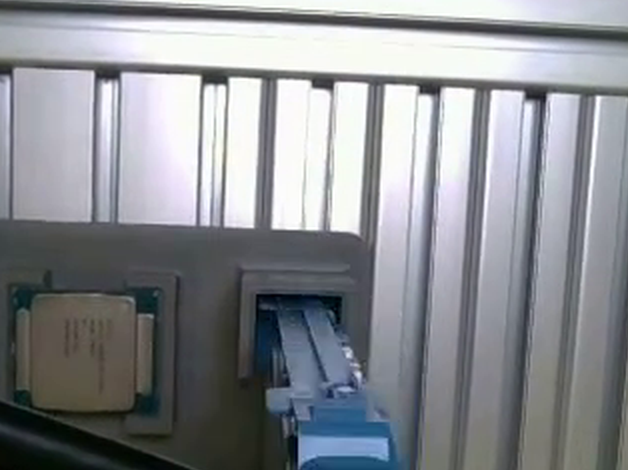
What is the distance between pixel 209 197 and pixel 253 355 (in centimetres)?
6.1

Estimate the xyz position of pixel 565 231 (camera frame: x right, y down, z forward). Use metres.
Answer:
(0.095, -0.001, 0.307)

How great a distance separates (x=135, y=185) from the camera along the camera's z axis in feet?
0.96

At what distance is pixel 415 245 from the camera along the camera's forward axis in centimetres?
30.2

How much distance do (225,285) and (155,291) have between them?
0.03 meters

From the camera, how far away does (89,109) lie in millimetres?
290

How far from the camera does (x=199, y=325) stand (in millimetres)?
284

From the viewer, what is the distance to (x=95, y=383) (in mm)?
270

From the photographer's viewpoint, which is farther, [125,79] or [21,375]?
[125,79]

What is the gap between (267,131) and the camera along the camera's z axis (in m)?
0.30

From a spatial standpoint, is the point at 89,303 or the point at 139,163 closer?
the point at 89,303

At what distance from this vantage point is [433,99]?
0.30m

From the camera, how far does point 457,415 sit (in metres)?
0.30

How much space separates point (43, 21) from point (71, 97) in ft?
0.10

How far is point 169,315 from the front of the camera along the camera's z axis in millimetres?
277

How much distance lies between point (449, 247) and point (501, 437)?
0.08 m

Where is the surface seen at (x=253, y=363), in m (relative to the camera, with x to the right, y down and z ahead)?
(-0.022, 0.046, 0.281)

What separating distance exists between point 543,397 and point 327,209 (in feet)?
0.37

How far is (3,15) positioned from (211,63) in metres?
0.08

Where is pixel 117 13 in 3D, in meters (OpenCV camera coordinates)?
(-0.073, -0.081, 0.292)

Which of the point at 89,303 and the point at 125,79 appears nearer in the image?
the point at 89,303
